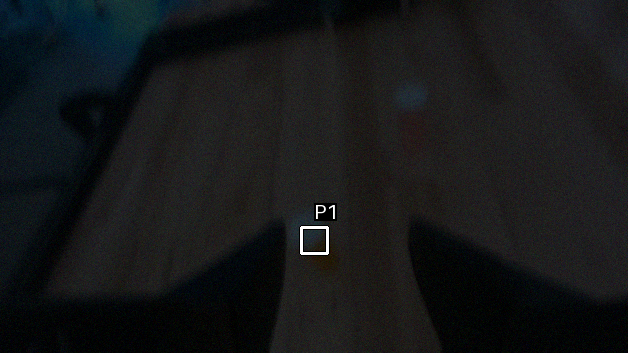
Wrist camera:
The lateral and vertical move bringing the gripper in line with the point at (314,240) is 1.2 centimeters to the left and 5.6 centimeters down.
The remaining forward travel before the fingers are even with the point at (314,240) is 9.0 centimeters.
